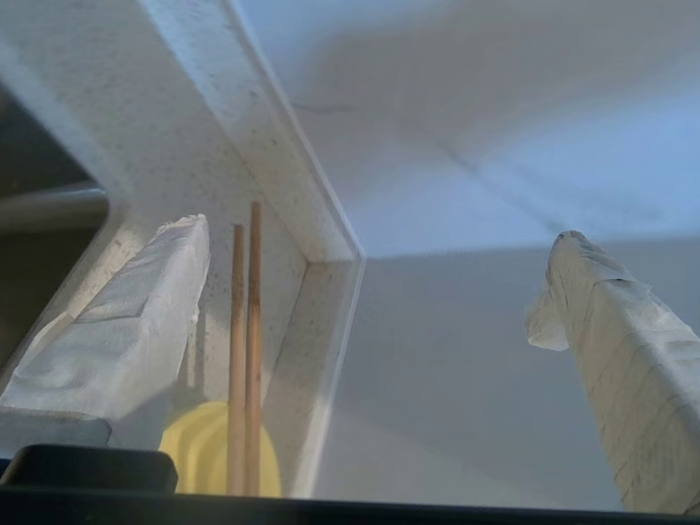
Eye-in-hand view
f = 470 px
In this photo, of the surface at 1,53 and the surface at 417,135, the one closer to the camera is the surface at 1,53.
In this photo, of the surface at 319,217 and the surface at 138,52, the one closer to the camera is the surface at 138,52.
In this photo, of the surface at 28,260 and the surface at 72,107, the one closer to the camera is the surface at 72,107.
